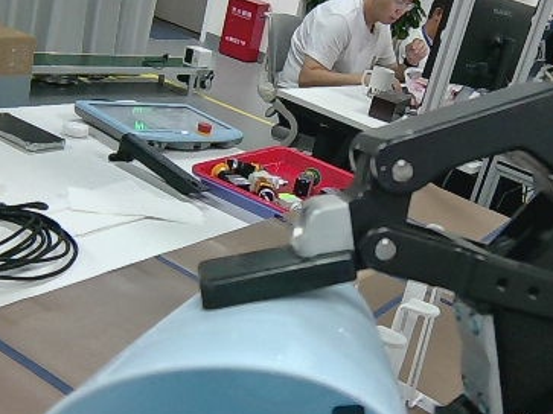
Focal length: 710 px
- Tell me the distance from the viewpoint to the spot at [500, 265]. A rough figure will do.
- 7 in
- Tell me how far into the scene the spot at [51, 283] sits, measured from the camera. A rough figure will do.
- 35 in
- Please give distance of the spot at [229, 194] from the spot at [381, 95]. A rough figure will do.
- 44 in
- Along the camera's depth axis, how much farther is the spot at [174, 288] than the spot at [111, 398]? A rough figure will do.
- 24 in
